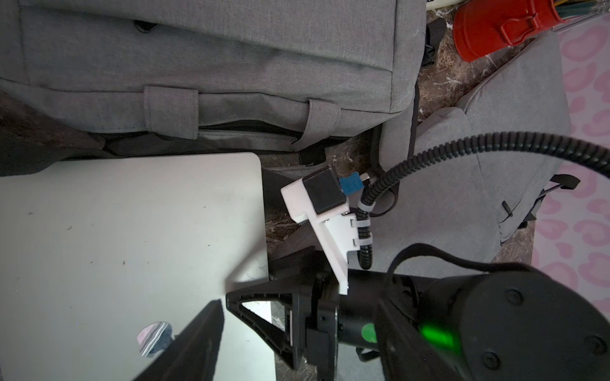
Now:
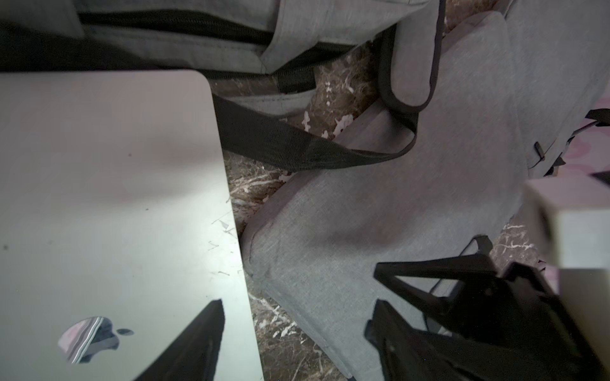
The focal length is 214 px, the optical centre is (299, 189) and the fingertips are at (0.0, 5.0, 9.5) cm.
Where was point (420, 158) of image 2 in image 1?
[402, 213]
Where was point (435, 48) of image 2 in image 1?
[411, 135]
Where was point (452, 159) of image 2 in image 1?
[429, 213]
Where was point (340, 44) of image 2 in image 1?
[343, 136]
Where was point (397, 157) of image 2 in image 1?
[384, 213]
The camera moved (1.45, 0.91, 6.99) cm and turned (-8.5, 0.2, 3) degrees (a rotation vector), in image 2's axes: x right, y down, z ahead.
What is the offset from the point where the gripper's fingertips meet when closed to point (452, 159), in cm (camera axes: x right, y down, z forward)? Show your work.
Match in image 1: (429, 213)
Lens distortion: small
With the camera's turn undone = (429, 213) rotated by (8.5, -0.2, -3) degrees = (428, 174)
Shift in x = 428 - 452 = -24 px
Pixels from centre = 428 - 299 = 129 px
Depth = (focal length × move right - pixels from centre × move ahead) / shift = (214 × 1.45 - 129 × 6.99) / (-24) = (310.3 - 901.71) / (-24) = -591.41 / (-24) = 24.6 cm
Right of the camera ≈ 17.6 cm
Down from the camera ≈ -3.3 cm
From the fingertips = (right, down, depth) - fingertips = (17.6, -3.3, 24.6) - (0.0, 5.0, 9.5) = (17.6, -8.3, 15.1) cm
Would the fingertips close on that exact spot? no
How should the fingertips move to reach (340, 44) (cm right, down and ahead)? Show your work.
Match in image 1: (343, 136)
Lens distortion: small
With the camera's turn undone = (343, 136) rotated by (8.5, -0.2, -3) degrees = (341, 98)
Shift in y = 98 - 44 = 54 px
Pixels from centre = 98 - 189 = -91 px
Depth = (focal length × move down - pixels from centre × move ahead) / shift = (214 × 0.91 - (-91) × 6.99) / 54 = (194.74 - (-636.09)) / 54 = 830.83 / 54 = 15.4 cm
Right of the camera ≈ 2.9 cm
Down from the camera ≈ -9.8 cm
From the fingertips = (right, down, depth) - fingertips = (2.9, -9.8, 15.4) - (0.0, 5.0, 9.5) = (2.9, -14.8, 5.9) cm
Would the fingertips close on that exact spot? no
